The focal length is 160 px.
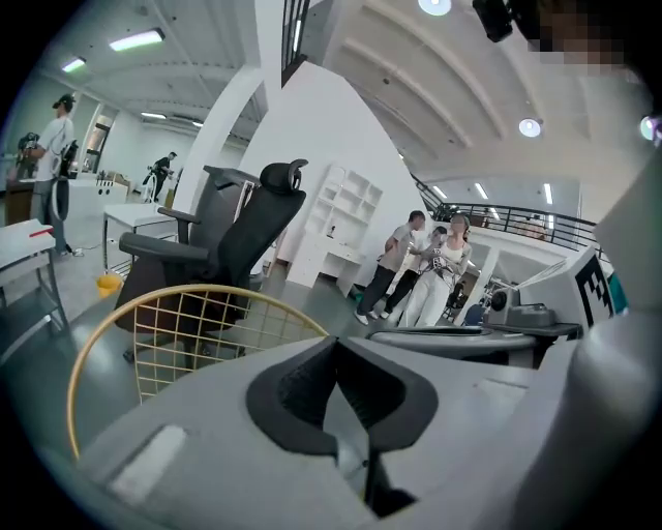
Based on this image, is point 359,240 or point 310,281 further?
point 359,240

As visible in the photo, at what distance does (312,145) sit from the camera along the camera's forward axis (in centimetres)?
208.6

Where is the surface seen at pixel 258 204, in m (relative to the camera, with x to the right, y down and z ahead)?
(-0.370, -0.285, 0.707)

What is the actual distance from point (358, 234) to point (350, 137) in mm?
1660

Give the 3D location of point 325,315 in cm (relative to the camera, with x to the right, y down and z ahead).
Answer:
(-8.2, 59.4, 167.9)

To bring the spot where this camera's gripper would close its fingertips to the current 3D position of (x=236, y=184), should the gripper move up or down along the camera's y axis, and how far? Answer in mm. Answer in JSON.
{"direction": "up", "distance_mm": 633}

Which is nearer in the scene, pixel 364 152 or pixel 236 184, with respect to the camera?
pixel 236 184

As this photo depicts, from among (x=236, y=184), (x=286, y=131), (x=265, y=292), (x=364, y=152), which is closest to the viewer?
(x=236, y=184)

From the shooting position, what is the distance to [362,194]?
2421 millimetres

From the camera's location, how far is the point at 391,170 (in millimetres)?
2511

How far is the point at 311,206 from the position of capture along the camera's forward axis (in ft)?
7.677

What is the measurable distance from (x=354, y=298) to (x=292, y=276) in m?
1.041

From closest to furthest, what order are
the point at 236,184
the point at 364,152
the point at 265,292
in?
1. the point at 236,184
2. the point at 265,292
3. the point at 364,152

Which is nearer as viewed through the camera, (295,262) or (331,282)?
(295,262)

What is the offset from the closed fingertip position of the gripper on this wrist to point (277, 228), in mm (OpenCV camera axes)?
(-204, -173, 423)

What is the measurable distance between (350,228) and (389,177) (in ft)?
3.975

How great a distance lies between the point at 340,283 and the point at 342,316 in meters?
0.869

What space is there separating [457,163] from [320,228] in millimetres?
6718

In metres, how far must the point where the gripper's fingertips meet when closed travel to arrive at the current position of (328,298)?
2.042

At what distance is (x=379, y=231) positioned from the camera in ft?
8.898

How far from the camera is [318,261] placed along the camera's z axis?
82.03 inches

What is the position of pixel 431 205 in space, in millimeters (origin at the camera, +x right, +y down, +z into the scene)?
(3762, -2143, 5172)

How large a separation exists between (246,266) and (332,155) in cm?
239.2

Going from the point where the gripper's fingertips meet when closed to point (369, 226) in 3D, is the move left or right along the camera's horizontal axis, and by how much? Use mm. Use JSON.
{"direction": "right", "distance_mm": 627}

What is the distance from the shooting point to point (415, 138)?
4.840 meters

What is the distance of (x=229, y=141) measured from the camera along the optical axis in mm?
3386

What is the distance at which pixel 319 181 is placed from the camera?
7.412 ft
